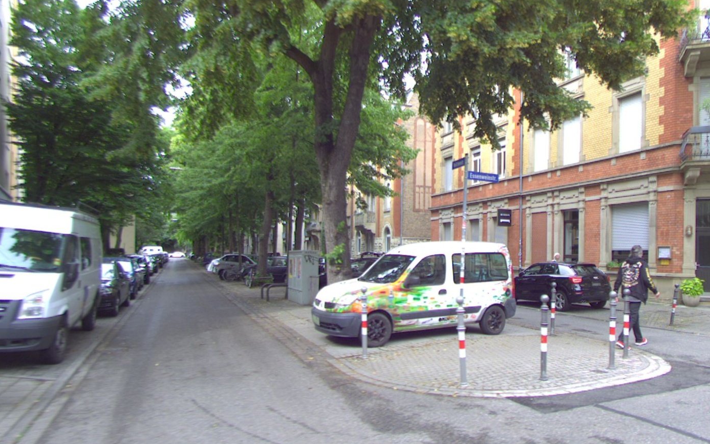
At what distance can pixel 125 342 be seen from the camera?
980cm

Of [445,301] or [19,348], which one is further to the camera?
[445,301]

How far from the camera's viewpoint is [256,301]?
1723 cm

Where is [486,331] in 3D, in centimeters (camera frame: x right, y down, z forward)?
(257, 206, 965)

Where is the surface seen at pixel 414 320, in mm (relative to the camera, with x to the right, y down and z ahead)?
(1060, 1663, 8733)

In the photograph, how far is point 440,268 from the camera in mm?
9617

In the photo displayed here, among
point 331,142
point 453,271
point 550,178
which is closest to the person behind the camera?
point 453,271

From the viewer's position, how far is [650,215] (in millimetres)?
16831

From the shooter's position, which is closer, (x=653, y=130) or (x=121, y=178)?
(x=653, y=130)

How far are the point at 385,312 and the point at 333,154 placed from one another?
4.13 m

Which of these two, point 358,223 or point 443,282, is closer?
point 443,282

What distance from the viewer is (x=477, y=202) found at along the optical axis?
1050 inches

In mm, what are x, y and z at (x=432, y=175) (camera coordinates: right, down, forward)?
(4969, -2791, 32016)

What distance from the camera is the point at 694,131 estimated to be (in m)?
15.5

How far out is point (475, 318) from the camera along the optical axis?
9.30m

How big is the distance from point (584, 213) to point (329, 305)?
569 inches

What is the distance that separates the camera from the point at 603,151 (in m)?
18.7

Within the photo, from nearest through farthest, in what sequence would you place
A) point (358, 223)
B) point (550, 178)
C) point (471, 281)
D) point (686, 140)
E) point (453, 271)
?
point (471, 281) < point (453, 271) < point (686, 140) < point (550, 178) < point (358, 223)

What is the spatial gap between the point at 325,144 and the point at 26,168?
27828 millimetres

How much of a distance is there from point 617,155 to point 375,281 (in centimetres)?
1332

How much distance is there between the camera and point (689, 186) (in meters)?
15.5

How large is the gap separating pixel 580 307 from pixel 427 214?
22952 mm

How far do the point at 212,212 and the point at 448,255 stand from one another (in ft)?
102
